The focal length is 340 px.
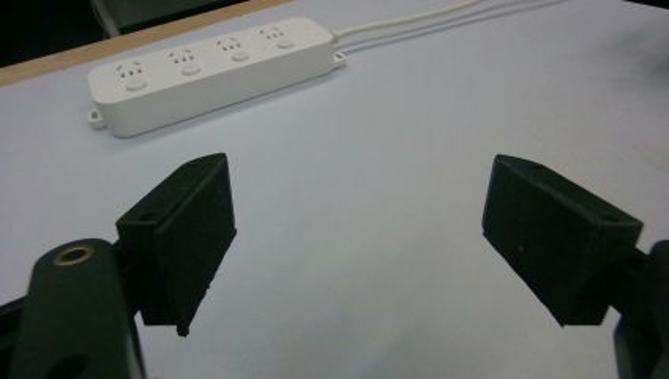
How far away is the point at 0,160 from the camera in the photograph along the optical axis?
25.3cm

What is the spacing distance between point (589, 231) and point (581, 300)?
17 mm

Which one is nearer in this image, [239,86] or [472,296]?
[472,296]

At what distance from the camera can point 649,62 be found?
0.34m

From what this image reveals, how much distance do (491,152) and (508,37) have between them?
0.22 meters

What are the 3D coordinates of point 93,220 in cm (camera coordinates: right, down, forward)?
(-15.1, 1.9, 21.3)

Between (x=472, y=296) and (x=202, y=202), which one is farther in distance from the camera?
(x=472, y=296)

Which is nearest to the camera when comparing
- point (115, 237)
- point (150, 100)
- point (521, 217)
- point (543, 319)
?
point (521, 217)

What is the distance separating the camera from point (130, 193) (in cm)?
22.9

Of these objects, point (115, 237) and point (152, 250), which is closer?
point (152, 250)

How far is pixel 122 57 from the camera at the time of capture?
0.36 meters

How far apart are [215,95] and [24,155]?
148 millimetres

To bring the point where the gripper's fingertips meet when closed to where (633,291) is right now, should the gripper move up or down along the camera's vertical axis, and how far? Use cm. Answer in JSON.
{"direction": "down", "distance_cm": 1.8}

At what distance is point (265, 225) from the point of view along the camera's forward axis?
0.686 ft

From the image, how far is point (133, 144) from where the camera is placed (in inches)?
10.38

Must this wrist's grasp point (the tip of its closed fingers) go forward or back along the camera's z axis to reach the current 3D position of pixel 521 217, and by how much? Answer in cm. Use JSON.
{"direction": "back", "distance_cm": 2.1}

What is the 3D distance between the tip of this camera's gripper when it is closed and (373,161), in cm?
13.9

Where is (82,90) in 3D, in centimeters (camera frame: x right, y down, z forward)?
(-23.5, -9.2, 31.6)

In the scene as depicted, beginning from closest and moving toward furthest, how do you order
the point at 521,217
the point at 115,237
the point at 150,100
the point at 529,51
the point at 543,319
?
1. the point at 521,217
2. the point at 543,319
3. the point at 115,237
4. the point at 150,100
5. the point at 529,51

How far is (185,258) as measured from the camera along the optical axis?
78mm

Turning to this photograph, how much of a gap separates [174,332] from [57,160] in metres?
0.18

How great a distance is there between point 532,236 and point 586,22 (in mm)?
468

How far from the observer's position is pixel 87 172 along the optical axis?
243mm

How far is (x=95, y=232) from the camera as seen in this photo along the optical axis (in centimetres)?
20.6

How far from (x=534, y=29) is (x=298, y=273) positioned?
41.2 centimetres

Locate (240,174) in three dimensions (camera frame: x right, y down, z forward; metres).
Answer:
(-0.066, -0.011, 0.240)

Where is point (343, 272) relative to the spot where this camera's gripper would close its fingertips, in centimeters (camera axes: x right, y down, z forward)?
(-0.5, 4.3, 7.4)
